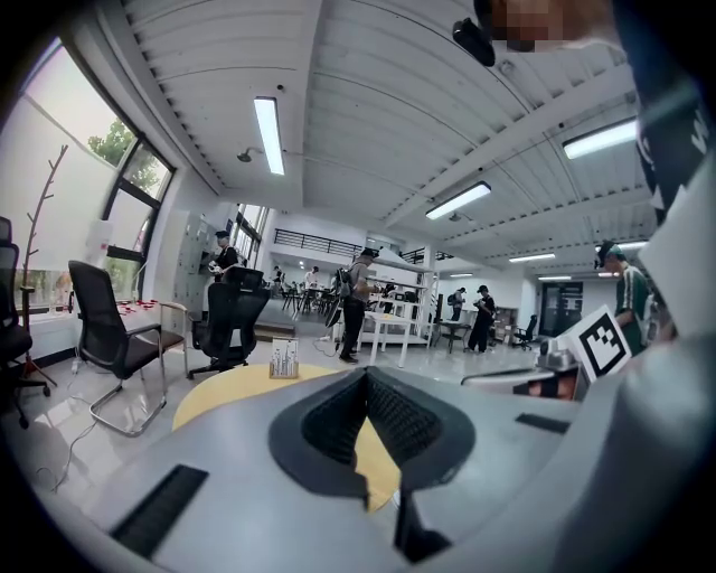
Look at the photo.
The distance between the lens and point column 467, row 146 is 1.44 m.
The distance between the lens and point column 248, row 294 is 1.20 m.
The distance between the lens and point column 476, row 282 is 4.58 m.
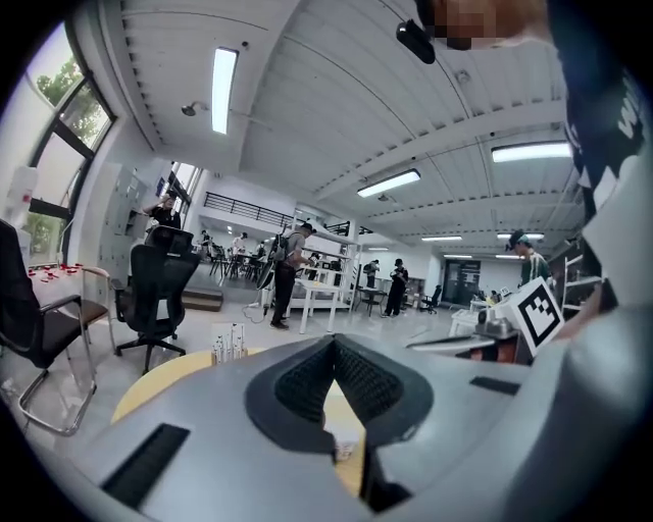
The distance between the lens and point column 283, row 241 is 2.23 m.
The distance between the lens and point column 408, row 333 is 2.79 m.
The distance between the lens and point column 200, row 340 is 1.37 m.
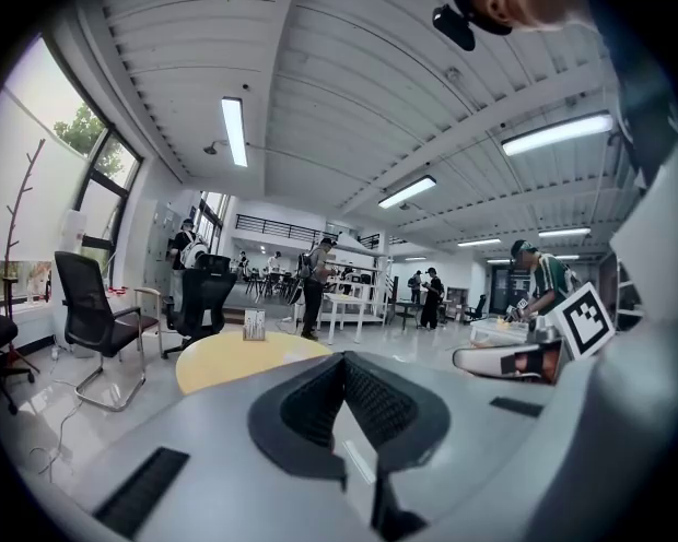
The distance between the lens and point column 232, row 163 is 2.45 m.
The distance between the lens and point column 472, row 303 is 4.37 m.
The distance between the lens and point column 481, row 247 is 4.35 m.
